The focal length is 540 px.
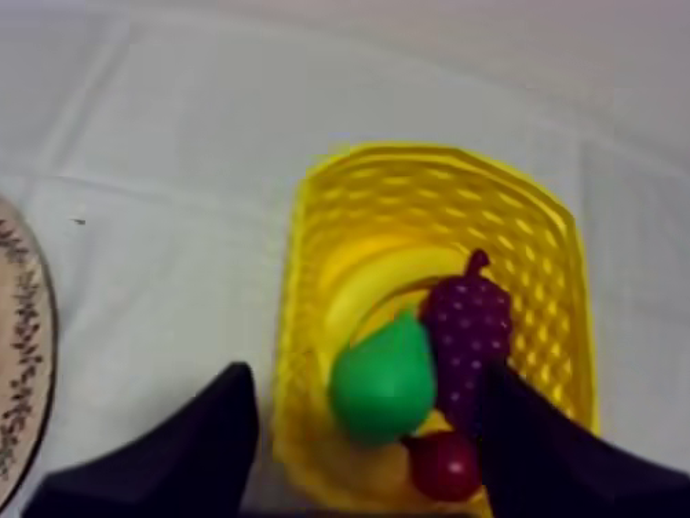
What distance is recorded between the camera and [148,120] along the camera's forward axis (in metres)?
0.406

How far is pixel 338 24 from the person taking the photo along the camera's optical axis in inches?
18.50

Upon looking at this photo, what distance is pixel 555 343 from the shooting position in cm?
31.8

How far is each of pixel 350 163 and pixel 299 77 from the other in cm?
18.3

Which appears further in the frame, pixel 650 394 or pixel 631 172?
pixel 631 172

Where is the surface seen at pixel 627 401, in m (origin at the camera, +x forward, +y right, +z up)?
(0.380, 0.227, -0.117)

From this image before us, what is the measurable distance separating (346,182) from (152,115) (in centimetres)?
19.8

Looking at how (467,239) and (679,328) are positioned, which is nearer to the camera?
(467,239)

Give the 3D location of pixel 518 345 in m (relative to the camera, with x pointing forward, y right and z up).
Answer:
(0.349, 0.118, -0.059)

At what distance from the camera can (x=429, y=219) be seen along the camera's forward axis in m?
0.362

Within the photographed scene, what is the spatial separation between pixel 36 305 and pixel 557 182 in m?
0.435

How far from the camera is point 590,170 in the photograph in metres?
0.470

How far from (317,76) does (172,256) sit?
205 millimetres

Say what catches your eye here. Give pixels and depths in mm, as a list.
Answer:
- yellow basket [552,255]: 333 mm
- pear [382,387]: 292 mm

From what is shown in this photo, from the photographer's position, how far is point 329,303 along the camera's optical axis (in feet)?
1.115

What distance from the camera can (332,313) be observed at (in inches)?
13.31

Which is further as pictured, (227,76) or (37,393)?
(227,76)

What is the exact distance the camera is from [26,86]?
0.401 m
